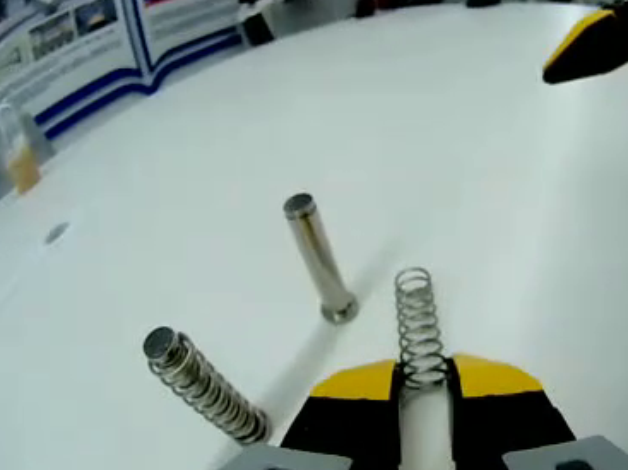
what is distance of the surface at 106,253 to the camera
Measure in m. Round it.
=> 0.26 m
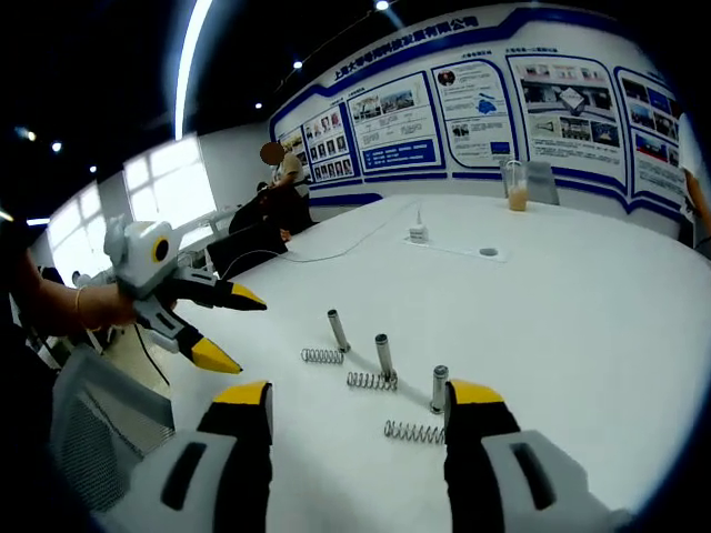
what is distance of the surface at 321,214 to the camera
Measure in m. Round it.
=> 4.09 m
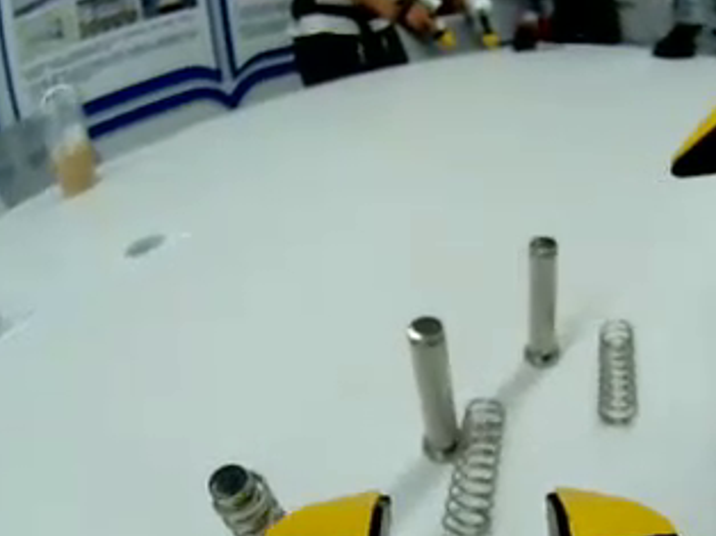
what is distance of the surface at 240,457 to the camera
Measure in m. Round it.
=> 0.19 m
